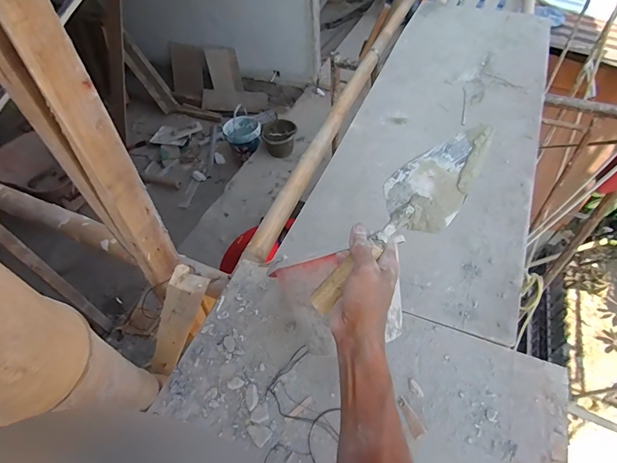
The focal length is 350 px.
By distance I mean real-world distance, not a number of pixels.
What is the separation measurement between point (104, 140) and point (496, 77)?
1.168m

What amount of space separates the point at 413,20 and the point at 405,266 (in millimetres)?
1152

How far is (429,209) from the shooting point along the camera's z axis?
0.416 meters

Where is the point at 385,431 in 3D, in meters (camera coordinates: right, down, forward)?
(0.076, 0.194, 0.342)

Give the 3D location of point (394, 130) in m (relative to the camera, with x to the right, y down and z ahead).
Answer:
(0.262, -0.306, 1.057)

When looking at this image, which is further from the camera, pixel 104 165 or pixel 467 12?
pixel 467 12

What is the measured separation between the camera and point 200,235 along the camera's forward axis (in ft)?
7.352

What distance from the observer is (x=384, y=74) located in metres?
1.229

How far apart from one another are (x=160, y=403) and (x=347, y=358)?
472mm

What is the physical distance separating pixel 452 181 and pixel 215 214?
2.032 metres

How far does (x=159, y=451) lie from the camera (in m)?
0.619

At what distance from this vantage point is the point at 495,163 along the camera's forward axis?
0.927 meters

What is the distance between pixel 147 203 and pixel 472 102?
0.980 m

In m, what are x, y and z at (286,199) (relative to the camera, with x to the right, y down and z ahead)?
(-0.061, -0.089, 0.983)

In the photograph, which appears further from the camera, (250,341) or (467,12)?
(467,12)

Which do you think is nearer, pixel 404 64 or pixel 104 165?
pixel 104 165

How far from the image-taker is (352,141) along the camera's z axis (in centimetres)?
104.5

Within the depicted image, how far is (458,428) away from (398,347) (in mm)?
163

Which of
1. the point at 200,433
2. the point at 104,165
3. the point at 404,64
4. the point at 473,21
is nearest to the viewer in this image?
the point at 104,165

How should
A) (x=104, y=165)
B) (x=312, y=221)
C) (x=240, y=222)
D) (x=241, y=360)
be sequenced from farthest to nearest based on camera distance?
(x=240, y=222), (x=312, y=221), (x=241, y=360), (x=104, y=165)

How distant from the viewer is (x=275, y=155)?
2546mm

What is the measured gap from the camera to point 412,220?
16.88 inches

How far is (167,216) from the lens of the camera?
276.0 centimetres
